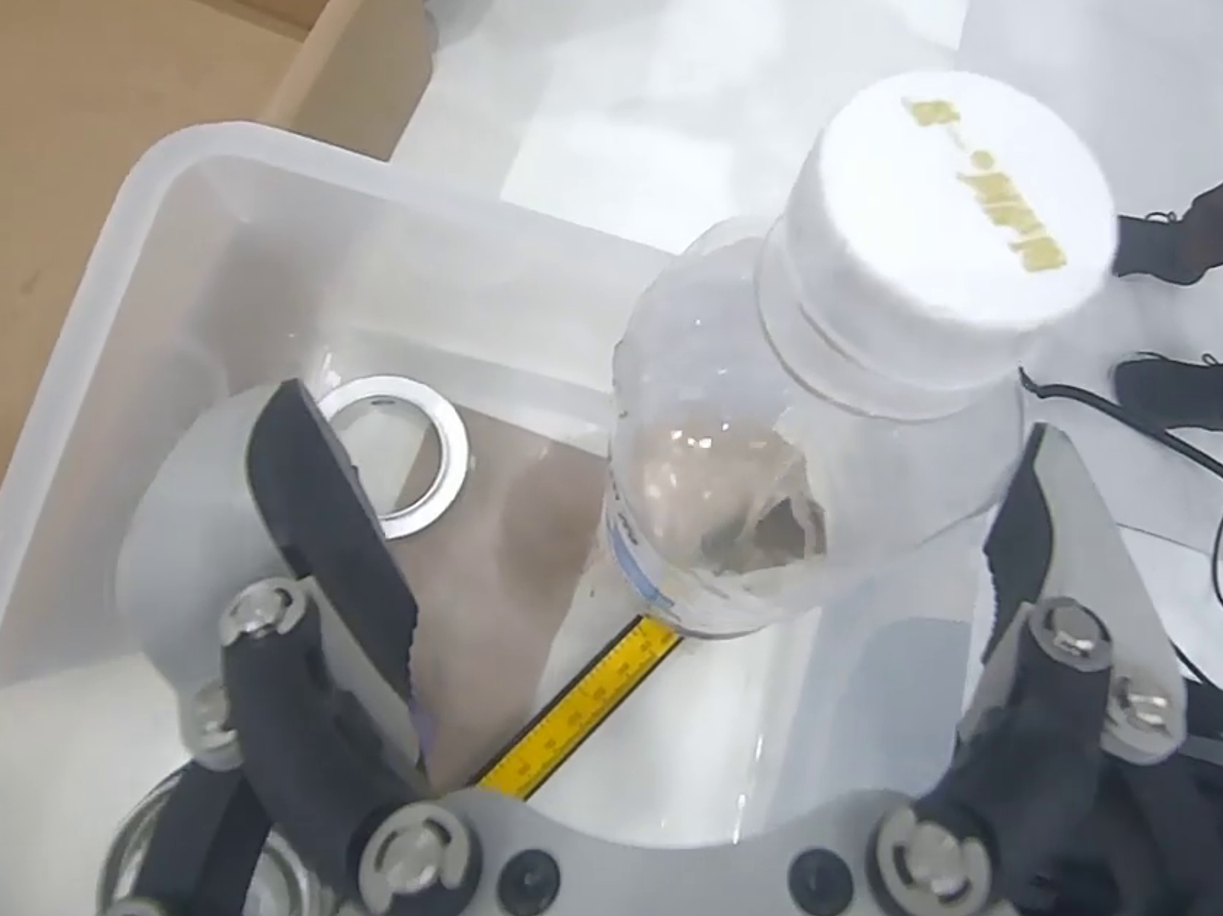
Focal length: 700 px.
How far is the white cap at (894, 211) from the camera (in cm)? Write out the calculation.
Actual size ~ 3.1 cm
Edge pixels: (819, 137), (1028, 345)
Apparent size = sqrt((1028 - 819)**2 + (345 - 137)**2) = 295 px
Distance = focal length * actual size / apparent size = 700 * 3.1 / 295 = 7.4 cm
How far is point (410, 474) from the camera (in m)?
0.221
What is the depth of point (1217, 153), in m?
1.258
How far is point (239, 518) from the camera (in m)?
0.090
